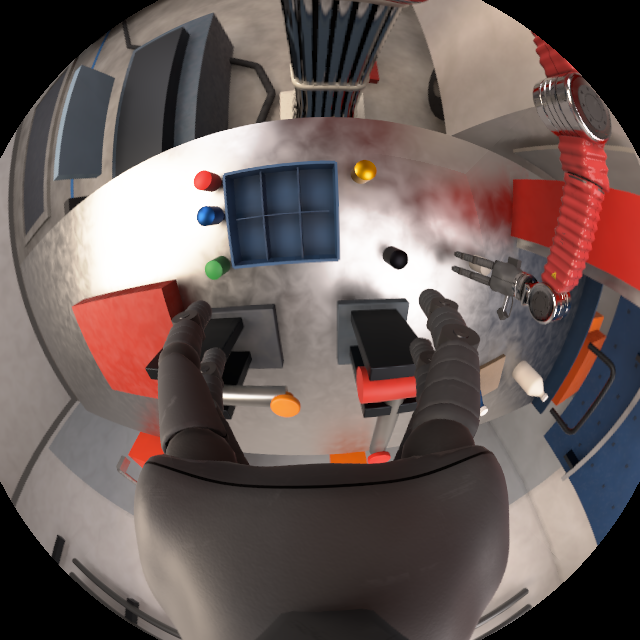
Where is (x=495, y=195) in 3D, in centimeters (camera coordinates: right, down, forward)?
(48.4, -34.3, 38.4)

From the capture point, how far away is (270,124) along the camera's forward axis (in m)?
0.324

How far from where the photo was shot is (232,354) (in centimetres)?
52.9

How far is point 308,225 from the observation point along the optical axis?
1.434 feet

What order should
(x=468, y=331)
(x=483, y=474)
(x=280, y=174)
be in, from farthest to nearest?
1. (x=280, y=174)
2. (x=468, y=331)
3. (x=483, y=474)

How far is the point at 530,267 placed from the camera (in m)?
0.475

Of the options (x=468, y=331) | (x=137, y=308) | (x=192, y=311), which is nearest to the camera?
(x=468, y=331)

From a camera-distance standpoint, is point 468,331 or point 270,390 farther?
point 270,390

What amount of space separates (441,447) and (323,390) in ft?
2.164

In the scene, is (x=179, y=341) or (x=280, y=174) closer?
(x=179, y=341)

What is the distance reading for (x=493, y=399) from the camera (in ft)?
2.551

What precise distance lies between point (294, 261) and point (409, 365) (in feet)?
0.955

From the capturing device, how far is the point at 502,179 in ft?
1.173

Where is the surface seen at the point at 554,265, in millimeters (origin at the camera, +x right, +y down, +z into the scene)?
(366, -85, 184)

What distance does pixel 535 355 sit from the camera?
26.32 inches

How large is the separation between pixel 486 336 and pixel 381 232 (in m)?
0.529

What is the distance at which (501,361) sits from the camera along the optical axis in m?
0.634

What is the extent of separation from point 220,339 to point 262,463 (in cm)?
237.7

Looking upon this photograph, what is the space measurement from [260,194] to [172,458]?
0.485 metres

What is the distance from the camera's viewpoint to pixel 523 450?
1.409 m

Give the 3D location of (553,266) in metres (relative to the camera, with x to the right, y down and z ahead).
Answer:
(0.368, -0.084, 0.188)

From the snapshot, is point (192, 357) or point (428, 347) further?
point (428, 347)

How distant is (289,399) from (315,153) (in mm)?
486
